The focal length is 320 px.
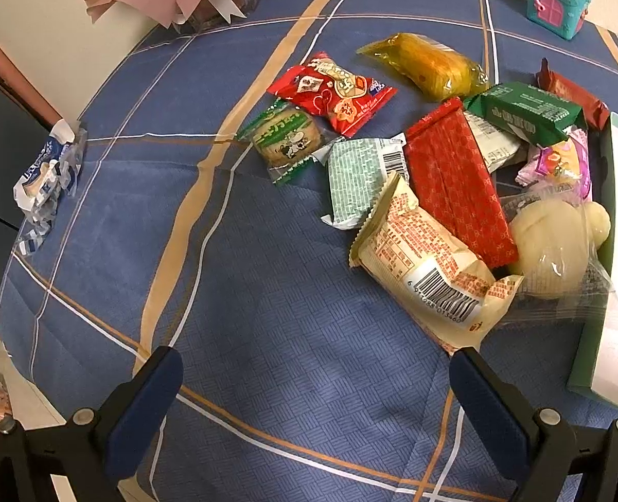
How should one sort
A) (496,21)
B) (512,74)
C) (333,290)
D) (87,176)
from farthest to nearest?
(87,176) > (496,21) > (512,74) > (333,290)

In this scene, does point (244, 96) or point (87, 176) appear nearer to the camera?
point (244, 96)

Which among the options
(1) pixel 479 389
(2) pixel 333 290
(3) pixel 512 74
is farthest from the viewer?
(3) pixel 512 74

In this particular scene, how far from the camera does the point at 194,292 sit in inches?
8.85

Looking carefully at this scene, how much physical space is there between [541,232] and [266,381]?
18.4 centimetres

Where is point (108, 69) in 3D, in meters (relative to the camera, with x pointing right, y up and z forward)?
(-0.403, 0.367, 0.465)

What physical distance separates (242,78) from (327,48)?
99mm

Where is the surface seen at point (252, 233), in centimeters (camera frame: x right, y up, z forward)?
(-4.1, 1.3, 22.9)

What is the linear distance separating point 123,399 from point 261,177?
20.5cm

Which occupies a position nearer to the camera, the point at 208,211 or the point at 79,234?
the point at 208,211

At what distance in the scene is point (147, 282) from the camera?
0.241 meters

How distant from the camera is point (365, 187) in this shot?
0.193 metres

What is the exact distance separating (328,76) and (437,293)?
178mm

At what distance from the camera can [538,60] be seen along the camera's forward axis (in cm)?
22.2

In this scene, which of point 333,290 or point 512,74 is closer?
point 333,290

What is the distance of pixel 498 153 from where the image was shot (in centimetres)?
18.4

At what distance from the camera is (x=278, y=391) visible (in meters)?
0.182

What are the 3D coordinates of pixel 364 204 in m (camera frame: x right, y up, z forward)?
(0.033, 0.028, 0.188)

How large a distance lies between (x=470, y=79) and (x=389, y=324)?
19.9 centimetres

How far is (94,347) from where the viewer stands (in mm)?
234

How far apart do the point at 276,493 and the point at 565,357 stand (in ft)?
0.663

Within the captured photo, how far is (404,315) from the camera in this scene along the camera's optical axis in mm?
181

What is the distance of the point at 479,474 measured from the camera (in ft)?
0.429
